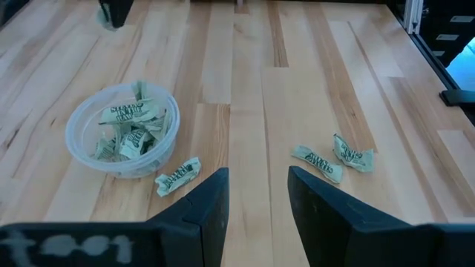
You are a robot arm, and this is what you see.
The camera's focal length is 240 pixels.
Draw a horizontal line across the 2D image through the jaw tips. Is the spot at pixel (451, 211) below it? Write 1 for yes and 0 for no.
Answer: 1
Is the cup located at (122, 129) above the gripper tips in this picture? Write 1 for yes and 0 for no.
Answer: 1
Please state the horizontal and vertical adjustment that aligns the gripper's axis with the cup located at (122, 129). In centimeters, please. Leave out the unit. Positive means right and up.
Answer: [-13.0, -2.2]
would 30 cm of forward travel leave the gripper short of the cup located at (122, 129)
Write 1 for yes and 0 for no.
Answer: 0
